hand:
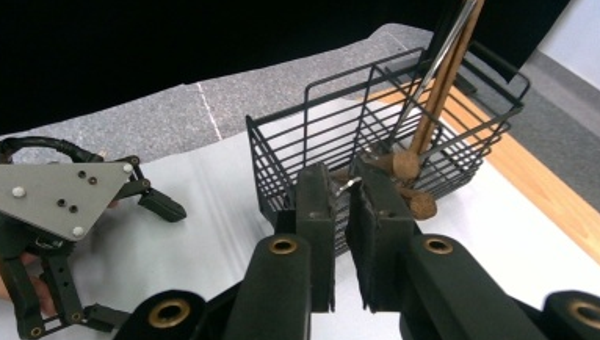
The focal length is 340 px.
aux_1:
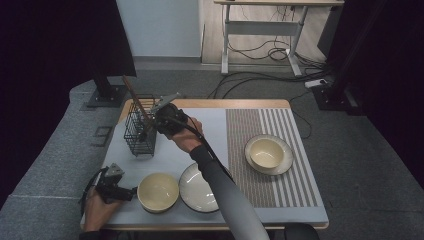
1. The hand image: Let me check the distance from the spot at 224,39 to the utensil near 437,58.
Just about 0.914 m.
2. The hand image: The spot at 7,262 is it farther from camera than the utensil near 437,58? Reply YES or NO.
NO
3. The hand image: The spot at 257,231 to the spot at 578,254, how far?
It's about 0.315 m.
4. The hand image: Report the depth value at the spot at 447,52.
Maybe 0.282 m.
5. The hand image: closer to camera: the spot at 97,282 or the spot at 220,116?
I'd say the spot at 97,282.
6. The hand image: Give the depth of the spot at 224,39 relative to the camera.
1.068 m from the camera.
